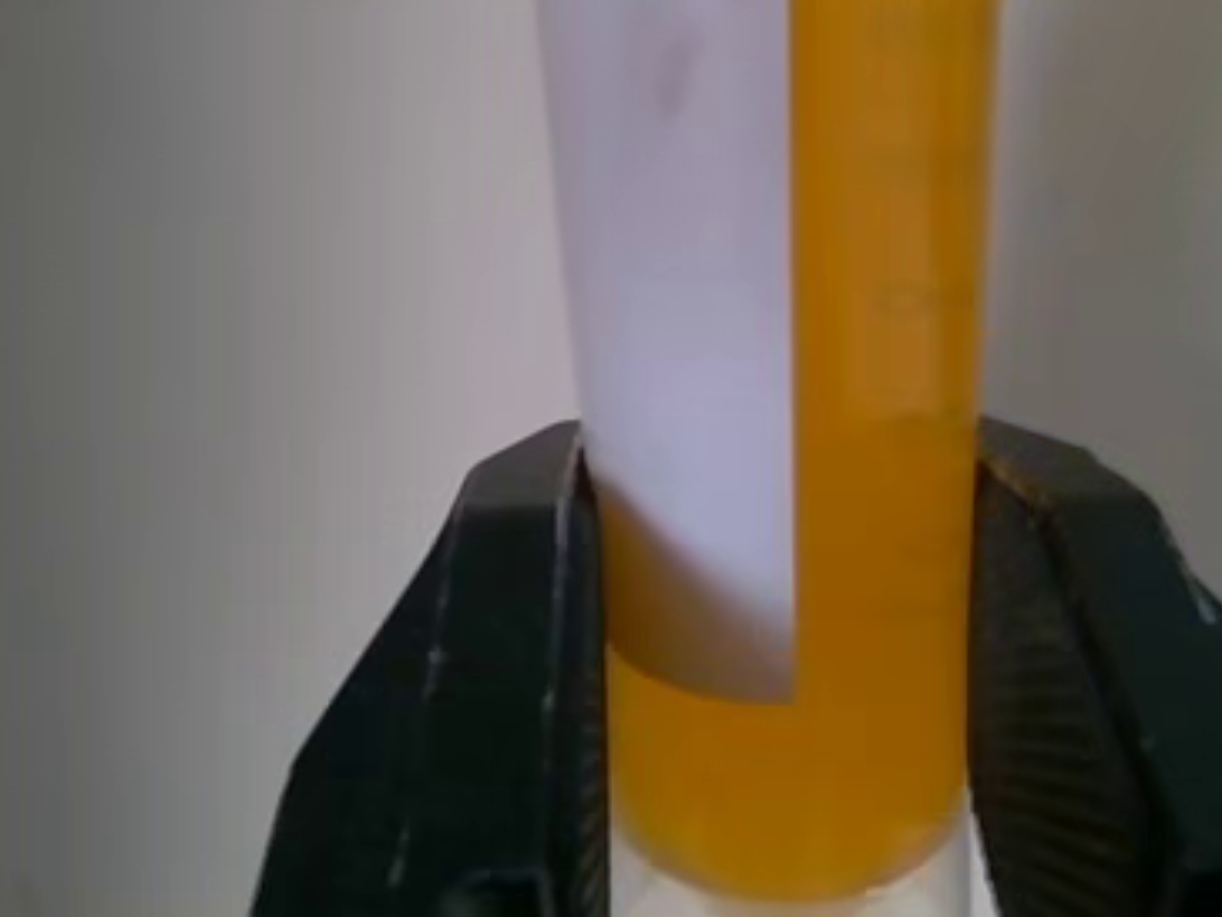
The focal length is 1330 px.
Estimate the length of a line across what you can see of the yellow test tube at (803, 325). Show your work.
Actual size ≈ 2.4 cm
Endpoints: (572, 325), (978, 325)
Size in the image = 978 - 572 = 406 px
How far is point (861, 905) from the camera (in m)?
0.09
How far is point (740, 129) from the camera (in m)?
0.07
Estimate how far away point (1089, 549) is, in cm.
7.1
